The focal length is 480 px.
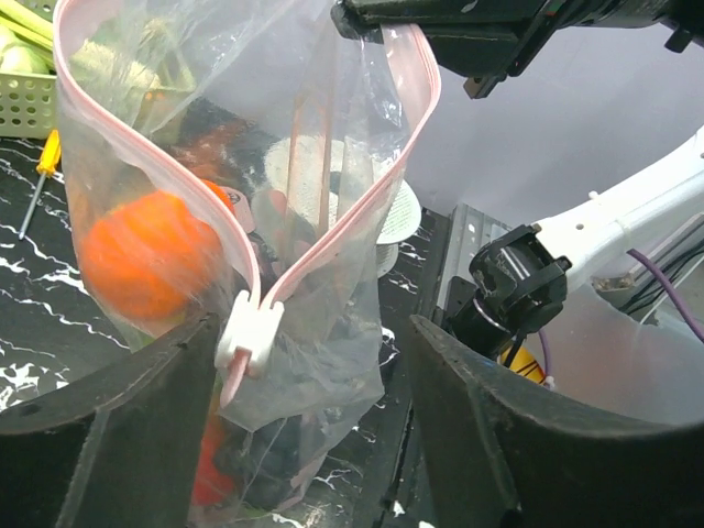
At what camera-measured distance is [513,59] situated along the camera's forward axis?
20.0 centimetres

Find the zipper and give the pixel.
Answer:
(343,220)

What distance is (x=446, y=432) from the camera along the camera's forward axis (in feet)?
0.35

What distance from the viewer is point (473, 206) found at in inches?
30.99

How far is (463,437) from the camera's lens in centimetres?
9.4

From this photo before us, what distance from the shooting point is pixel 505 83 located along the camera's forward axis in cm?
66.8

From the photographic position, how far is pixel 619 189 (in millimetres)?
454

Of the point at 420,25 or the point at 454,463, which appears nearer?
the point at 454,463

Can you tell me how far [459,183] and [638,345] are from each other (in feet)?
1.15

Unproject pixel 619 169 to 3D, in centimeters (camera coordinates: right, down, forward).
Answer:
(38.1, -13.4, 70.4)

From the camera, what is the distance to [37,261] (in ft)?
1.34

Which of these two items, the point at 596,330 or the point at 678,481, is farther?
the point at 596,330

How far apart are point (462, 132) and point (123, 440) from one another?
0.71 metres

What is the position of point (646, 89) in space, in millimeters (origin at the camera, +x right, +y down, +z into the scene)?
(378, -225, 638)

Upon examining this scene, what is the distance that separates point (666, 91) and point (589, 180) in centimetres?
14.3

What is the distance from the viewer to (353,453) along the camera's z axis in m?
0.41

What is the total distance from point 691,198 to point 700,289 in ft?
9.23

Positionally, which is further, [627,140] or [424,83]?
[627,140]
